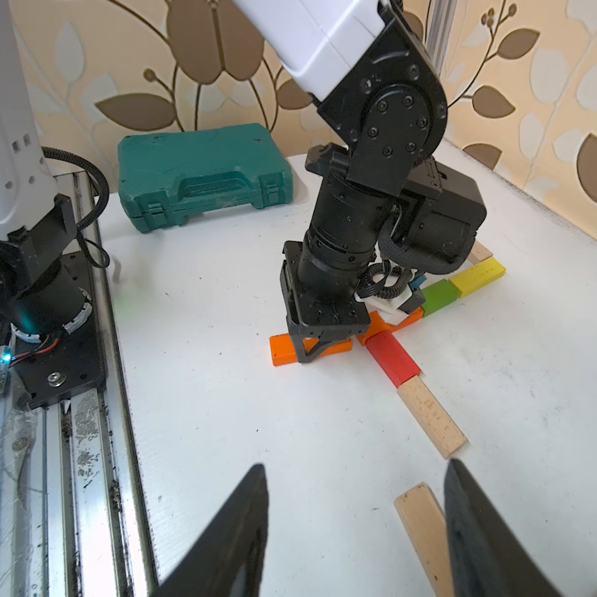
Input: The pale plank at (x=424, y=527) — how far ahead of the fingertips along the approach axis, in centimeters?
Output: 10.2 centimeters.
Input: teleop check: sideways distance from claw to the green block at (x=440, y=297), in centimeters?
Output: Right: 11.9 centimeters.
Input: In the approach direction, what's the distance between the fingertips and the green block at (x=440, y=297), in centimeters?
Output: 33.0 centimeters.
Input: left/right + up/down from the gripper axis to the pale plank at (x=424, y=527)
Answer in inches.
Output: Right: 2.4 inches, down: 7.6 inches.
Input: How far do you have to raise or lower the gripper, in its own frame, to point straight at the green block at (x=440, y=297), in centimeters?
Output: Down: 11.4 centimeters.
